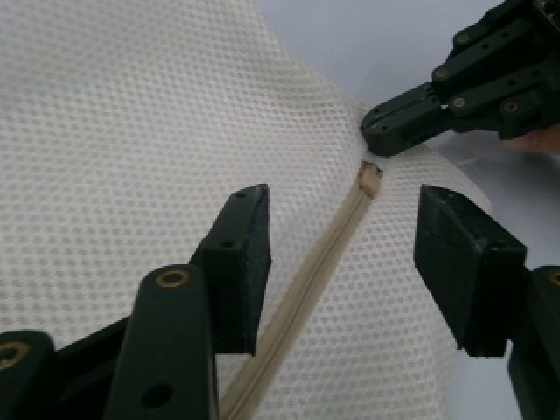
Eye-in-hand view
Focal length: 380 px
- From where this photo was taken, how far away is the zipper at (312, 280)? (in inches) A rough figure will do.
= 6
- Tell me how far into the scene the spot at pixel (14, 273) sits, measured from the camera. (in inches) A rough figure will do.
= 5
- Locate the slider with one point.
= (366, 177)
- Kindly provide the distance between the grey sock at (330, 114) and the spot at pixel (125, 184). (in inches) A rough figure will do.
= not visible
